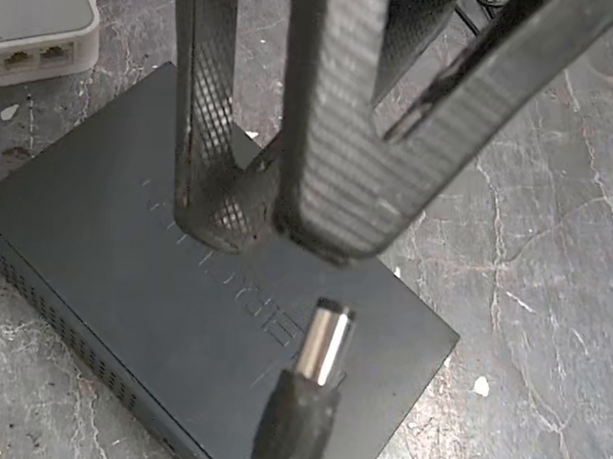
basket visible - false
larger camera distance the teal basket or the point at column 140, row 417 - not in frame
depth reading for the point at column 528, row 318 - 298 mm
